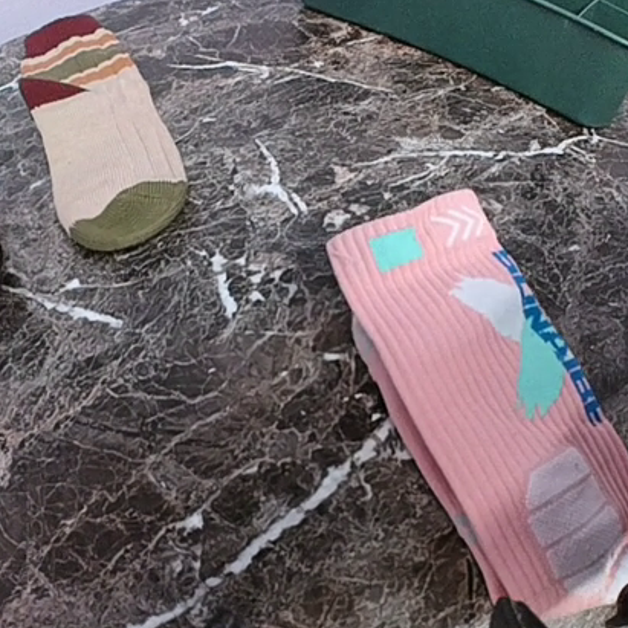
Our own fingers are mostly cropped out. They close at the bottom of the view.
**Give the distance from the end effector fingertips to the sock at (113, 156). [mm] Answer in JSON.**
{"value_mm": 297}

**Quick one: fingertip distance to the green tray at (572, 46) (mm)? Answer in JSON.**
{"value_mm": 351}

